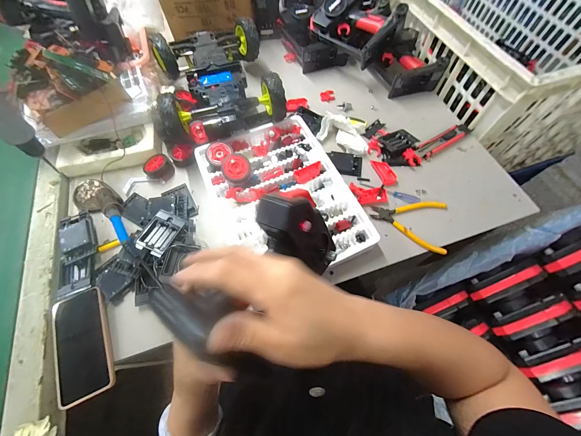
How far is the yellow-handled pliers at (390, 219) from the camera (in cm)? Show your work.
Edges: (371, 208), (446, 208)
Real span across the view: about 14.9 cm
Span in pixels = 446 - 371 = 75 px
Focal length: about 250 px
Depth = focal length * real span / span in pixels = 250 * 14.9 / 75 = 49.7 cm
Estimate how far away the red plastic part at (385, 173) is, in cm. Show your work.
Edges: (374, 160), (390, 186)
Real span across the view: about 6.5 cm
Span in pixels = sqrt((390 - 374)^2 + (186 - 160)^2) = 31 px
Depth = focal length * real span / span in pixels = 250 * 6.5 / 31 = 52.4 cm
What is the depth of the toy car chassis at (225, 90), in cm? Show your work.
Edges: (152, 108), (284, 88)
Real span across the view: about 31.6 cm
Span in pixels = sqrt((284 - 152)^2 + (108 - 88)^2) = 134 px
Depth = focal length * real span / span in pixels = 250 * 31.6 / 134 = 59.0 cm
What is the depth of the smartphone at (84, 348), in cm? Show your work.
Edges: (78, 292), (87, 400)
Real span across the view: about 17.1 cm
Span in pixels = sqrt((87 - 78)^2 + (400 - 292)^2) = 108 px
Depth = focal length * real span / span in pixels = 250 * 17.1 / 108 = 39.6 cm
